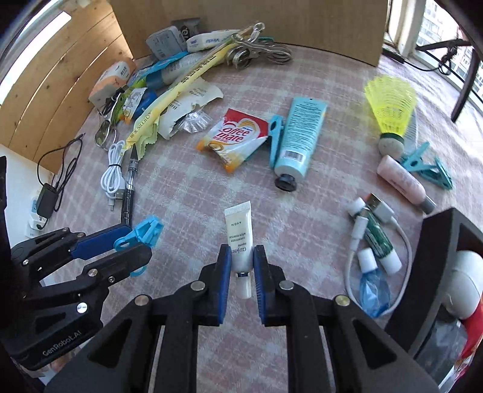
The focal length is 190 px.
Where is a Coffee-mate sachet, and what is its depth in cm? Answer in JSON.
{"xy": [232, 139], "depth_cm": 16.1}
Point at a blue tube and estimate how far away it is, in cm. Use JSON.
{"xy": [298, 141], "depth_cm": 14.2}
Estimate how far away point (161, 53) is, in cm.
25.4
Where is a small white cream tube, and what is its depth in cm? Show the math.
Pixel: (239, 238)
Edges: (237, 204), (243, 299)
Size in pixels = √((243 − 237)² + (299 − 204)²) = 95 px
Real size ≈ 6.7 cm
Distance from the camera = focal length × real size ÷ size in pixels = 190 × 6.7 ÷ 95 = 13.4 cm
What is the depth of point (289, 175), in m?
0.137
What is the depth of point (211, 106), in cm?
19.6
